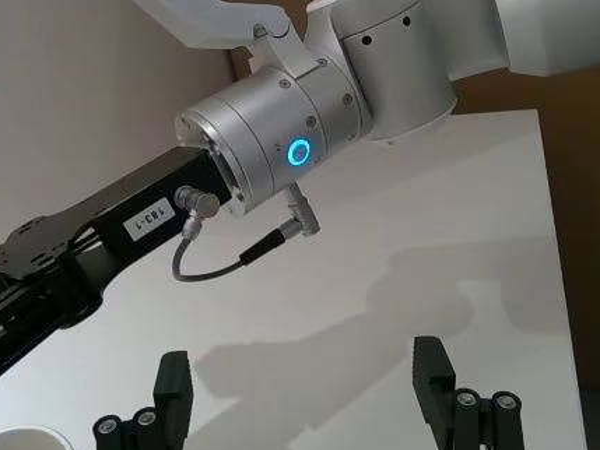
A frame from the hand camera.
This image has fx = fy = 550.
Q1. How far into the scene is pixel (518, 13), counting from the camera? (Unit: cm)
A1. roughly 27.1 centimeters

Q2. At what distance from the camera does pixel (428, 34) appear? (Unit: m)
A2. roughly 0.283 meters

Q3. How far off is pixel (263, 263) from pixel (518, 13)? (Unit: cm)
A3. roughly 35.2 centimeters

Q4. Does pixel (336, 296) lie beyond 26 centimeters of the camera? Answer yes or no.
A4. yes

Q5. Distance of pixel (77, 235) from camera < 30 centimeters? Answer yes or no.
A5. yes

